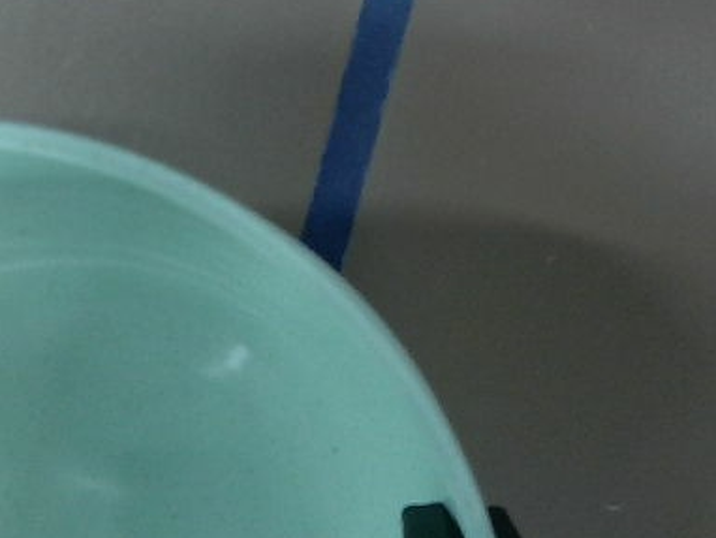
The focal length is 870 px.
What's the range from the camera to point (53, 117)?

18.1cm

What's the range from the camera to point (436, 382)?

18.0cm

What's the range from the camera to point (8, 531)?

18.0cm

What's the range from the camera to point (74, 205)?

16.1cm

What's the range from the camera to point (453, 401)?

18.0cm

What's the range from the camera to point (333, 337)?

16.9cm

